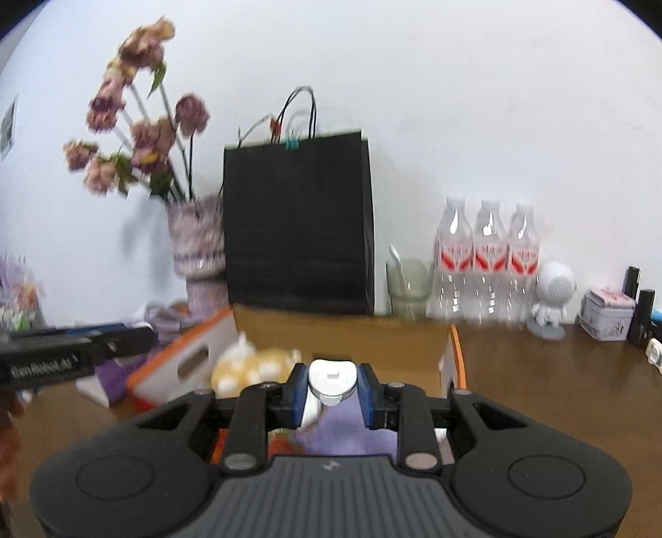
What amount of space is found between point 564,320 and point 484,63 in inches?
20.59

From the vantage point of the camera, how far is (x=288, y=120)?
0.517 m

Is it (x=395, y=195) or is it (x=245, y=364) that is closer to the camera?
(x=245, y=364)

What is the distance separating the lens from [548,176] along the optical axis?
0.423 metres

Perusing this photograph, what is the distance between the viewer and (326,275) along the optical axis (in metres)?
0.485

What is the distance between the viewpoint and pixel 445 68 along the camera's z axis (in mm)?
405

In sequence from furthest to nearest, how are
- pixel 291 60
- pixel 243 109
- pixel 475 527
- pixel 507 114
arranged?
pixel 243 109 > pixel 291 60 > pixel 507 114 > pixel 475 527

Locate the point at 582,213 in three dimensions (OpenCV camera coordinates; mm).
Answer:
(473, -161, 423)

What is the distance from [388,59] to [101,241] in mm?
948

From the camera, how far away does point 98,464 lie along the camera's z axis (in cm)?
4.3

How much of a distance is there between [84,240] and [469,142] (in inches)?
45.75

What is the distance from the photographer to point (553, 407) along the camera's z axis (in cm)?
29.6

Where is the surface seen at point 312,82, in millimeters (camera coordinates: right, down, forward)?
(-38, -408, 476)

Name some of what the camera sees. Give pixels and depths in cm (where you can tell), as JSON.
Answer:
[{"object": "small tin", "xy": [606, 313]}, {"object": "purple cloth", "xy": [344, 435], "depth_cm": 29.1}, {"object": "glass cup", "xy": [408, 286]}, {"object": "small white cap", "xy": [331, 380], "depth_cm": 12.3}]

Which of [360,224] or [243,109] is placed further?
[243,109]

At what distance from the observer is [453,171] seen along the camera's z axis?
477mm

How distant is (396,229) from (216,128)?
439 millimetres

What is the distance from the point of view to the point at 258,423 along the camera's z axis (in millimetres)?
72
